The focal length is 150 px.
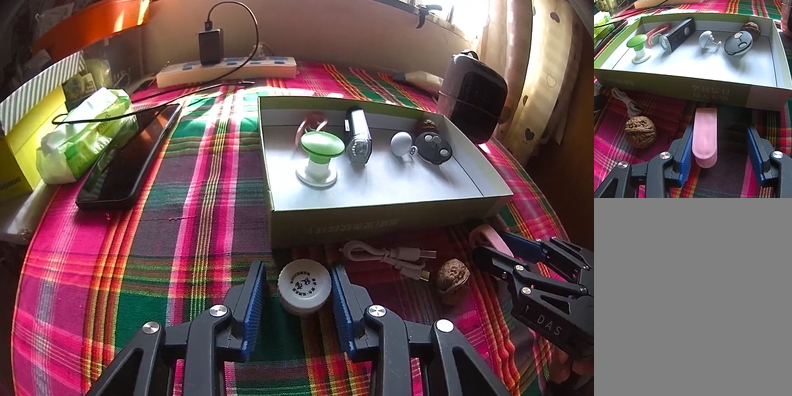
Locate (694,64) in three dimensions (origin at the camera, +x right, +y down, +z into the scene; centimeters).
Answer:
(0.1, -4.5, 18.6)

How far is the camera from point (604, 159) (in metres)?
0.127

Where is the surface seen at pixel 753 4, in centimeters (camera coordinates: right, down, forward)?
(16.0, -27.0, 32.3)

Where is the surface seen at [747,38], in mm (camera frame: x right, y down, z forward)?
(69, -79, 167)

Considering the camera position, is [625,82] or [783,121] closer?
[783,121]

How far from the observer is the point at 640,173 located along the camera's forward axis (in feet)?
0.237

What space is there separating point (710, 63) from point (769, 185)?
153 millimetres

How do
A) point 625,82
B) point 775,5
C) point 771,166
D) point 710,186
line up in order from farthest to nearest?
point 775,5, point 625,82, point 710,186, point 771,166

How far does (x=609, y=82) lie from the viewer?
0.576 feet

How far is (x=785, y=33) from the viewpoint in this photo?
0.197 m

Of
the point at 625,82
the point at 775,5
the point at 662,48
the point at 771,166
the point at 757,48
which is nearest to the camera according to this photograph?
the point at 771,166

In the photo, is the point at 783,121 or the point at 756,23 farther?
the point at 756,23

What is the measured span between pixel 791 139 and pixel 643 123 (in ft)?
0.445

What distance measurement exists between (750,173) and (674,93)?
0.339ft

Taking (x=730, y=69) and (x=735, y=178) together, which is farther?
(x=730, y=69)

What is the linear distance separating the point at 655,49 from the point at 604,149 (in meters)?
0.162

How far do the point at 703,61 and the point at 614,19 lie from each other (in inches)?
17.09

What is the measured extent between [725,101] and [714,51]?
0.306ft

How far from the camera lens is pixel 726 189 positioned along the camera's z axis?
0.323ft

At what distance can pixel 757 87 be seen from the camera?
10.6cm

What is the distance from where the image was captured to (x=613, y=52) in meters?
0.203

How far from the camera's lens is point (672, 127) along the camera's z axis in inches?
5.47

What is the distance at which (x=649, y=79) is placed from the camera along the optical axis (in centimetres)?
14.1
